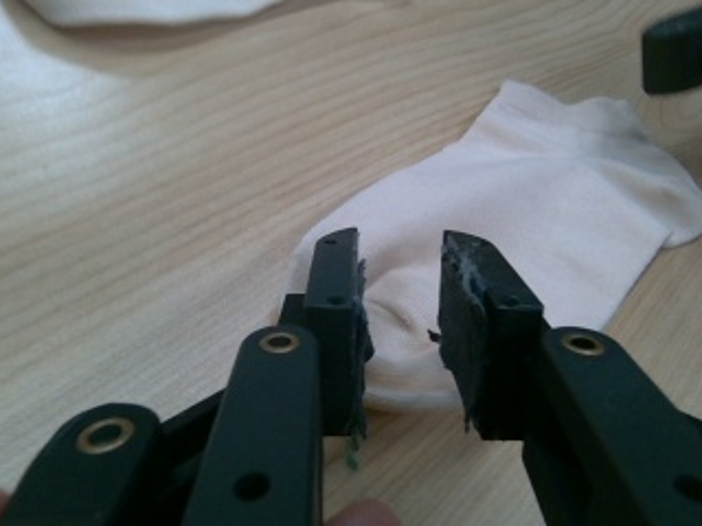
Of pixel <108, 321> and the sock located at <534, 209>, the more remote from the camera is the sock located at <534, 209>.
As far as I can tell, pixel <205, 167> is 14 cm from the camera.
The range from the camera to pixel <468, 119> is 19 cm.
Between pixel <141, 476> and pixel <626, 292>, the one that lies farther from the camera is pixel <626, 292>.
Relative to the camera, pixel <3, 292> sits at a depth of 11 cm.
Straight-line distance, pixel <141, 476> to the sock located at <534, 209>: 15 cm.
